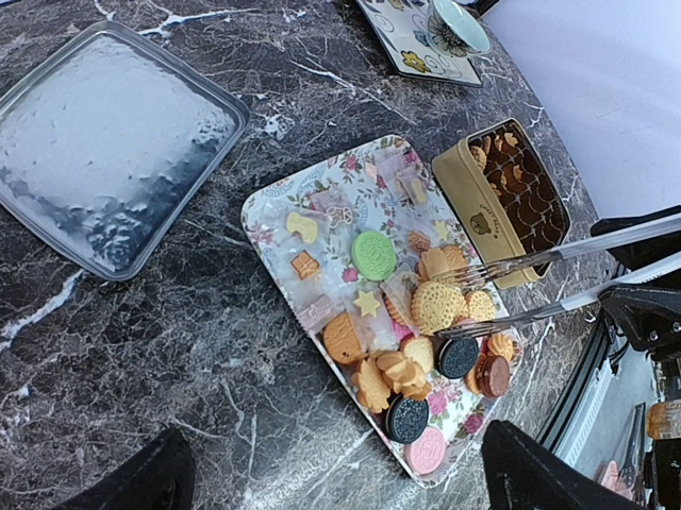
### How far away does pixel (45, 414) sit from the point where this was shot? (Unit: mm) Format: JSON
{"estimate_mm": 167}

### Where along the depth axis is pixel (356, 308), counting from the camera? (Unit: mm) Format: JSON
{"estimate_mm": 292}

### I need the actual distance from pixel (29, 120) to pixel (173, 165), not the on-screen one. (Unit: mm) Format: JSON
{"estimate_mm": 131}

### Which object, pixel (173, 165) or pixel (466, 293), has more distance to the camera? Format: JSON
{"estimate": "pixel (466, 293)"}

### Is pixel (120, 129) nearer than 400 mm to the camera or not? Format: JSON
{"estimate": true}

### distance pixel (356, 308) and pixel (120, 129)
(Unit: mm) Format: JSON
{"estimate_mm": 237}

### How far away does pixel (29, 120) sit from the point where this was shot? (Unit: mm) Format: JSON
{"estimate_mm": 201}

